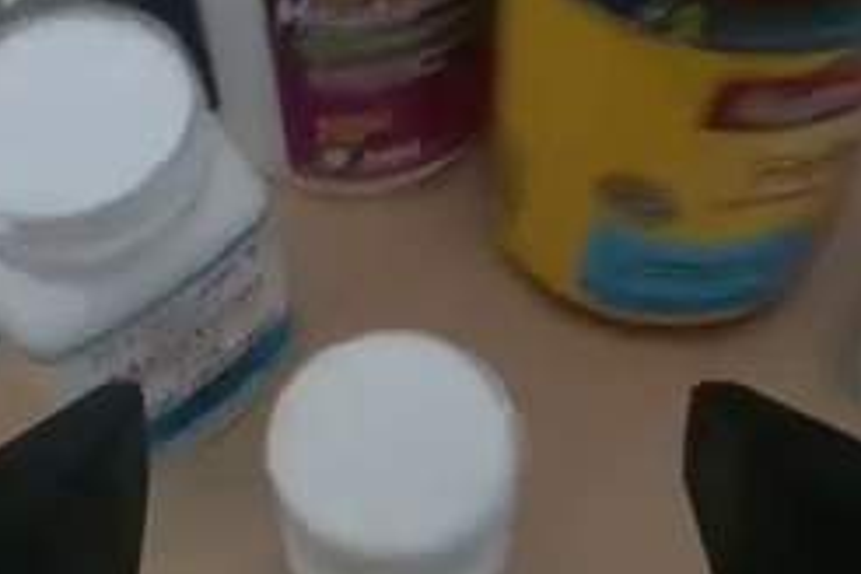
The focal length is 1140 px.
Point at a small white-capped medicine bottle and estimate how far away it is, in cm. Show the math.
Position in the image: (390, 421)
Edges: (281, 504), (512, 504)
Size in the image = 512 - 281 = 231 px
Real size ≈ 3.0 cm
Depth = focal length * real size / size in the image = 1140 * 3.0 / 231 = 14.8 cm
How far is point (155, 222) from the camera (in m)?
0.165
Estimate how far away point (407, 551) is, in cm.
14.5
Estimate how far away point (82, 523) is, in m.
0.086
